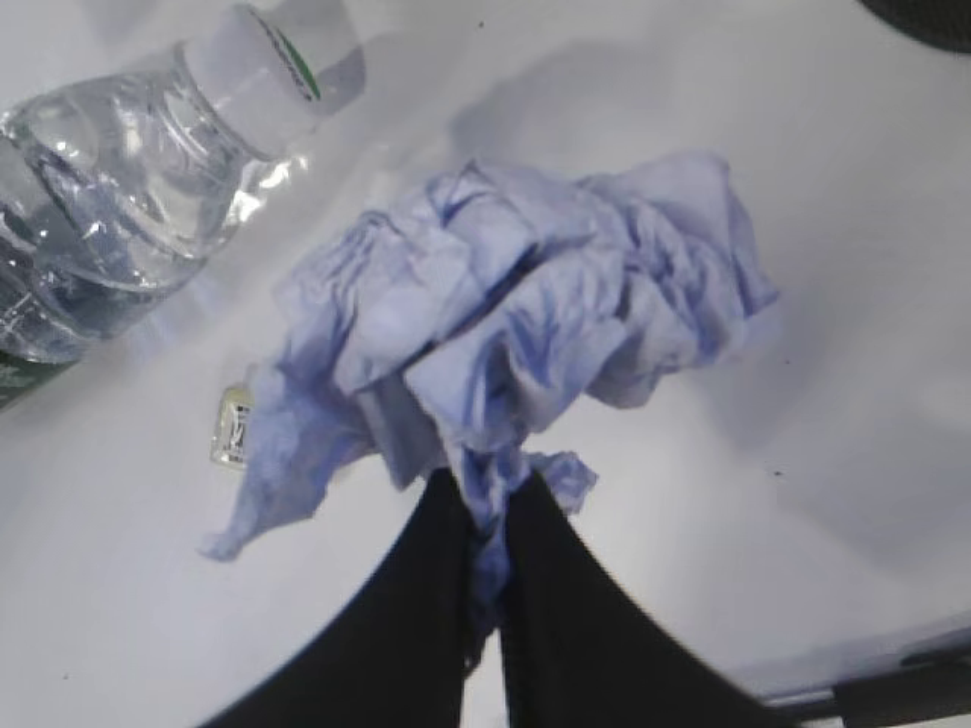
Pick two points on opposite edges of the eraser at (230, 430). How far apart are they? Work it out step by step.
True size ~ 2.3 cm
Edges: (226, 467), (236, 384)
Size in pixels = sqrt((236 - 226)**2 + (467 - 384)**2) = 84 px
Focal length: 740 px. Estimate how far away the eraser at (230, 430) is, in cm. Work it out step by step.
Distance = focal length * true size / size in pixels = 740 * 2.3 / 84 = 20.3 cm
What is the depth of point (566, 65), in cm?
18.9
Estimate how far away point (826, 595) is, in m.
0.175
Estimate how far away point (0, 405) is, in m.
0.208
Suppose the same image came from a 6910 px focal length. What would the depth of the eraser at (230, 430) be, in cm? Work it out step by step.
Distance = focal length * true size / size in pixels = 6910 * 2.3 / 84 = 189.2 cm
